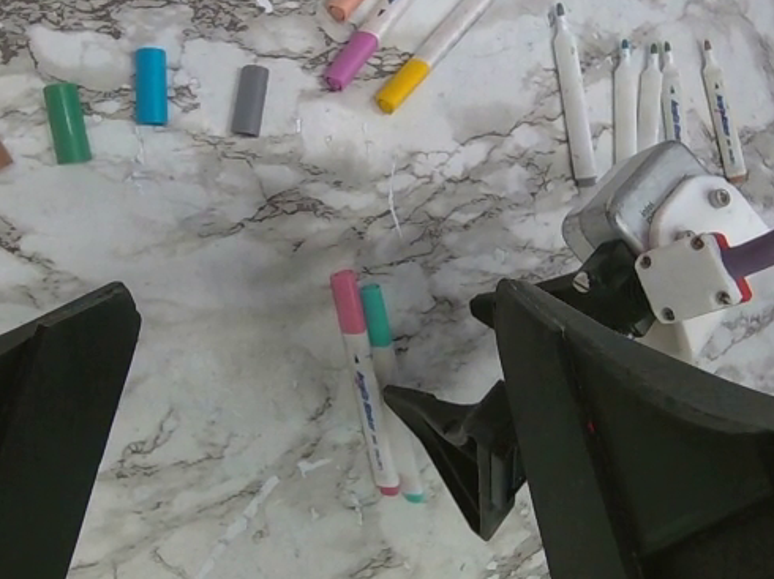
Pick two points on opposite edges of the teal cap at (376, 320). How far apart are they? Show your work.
Real span ≈ 3.2 cm
Edge pixels: (368, 284), (382, 345)
Apparent span = sqrt((382 - 368)^2 + (345 - 284)^2) = 63 px
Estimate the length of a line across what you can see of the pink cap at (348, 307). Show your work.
Real span ≈ 3.1 cm
Edge pixels: (341, 272), (354, 334)
Apparent span = sqrt((354 - 341)^2 + (334 - 272)^2) = 63 px
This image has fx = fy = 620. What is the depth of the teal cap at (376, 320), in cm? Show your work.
Distance = focal length * real span / apparent span = 620 * 3.2 / 63 = 31.5 cm
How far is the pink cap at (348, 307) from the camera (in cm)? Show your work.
Distance = focal length * real span / apparent span = 620 * 3.1 / 63 = 30.5 cm
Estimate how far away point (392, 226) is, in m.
0.323
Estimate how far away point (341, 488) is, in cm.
31.7
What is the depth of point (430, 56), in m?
0.315
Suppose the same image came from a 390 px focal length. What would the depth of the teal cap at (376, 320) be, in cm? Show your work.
Distance = focal length * real span / apparent span = 390 * 3.2 / 63 = 19.8 cm
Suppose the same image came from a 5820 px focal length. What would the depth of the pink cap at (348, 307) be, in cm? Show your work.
Distance = focal length * real span / apparent span = 5820 * 3.1 / 63 = 286.4 cm
